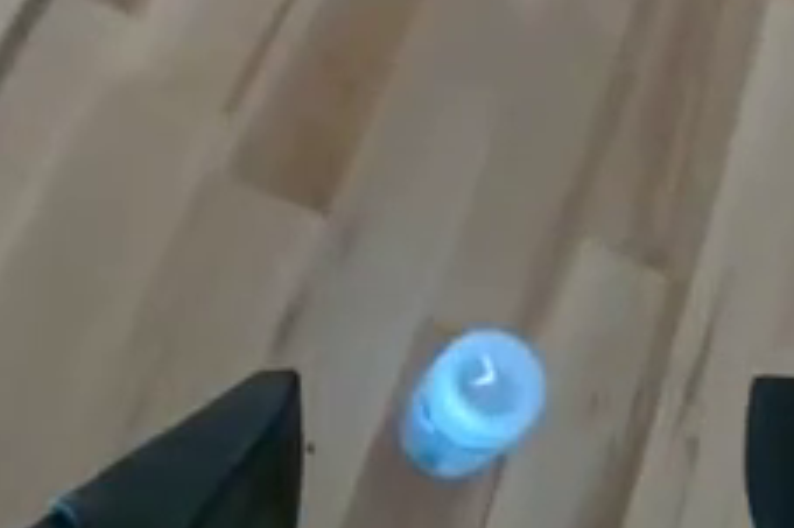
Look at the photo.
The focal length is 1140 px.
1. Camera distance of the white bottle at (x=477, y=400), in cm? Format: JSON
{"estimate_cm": 32.1}
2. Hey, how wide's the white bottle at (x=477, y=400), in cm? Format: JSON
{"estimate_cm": 3.4}
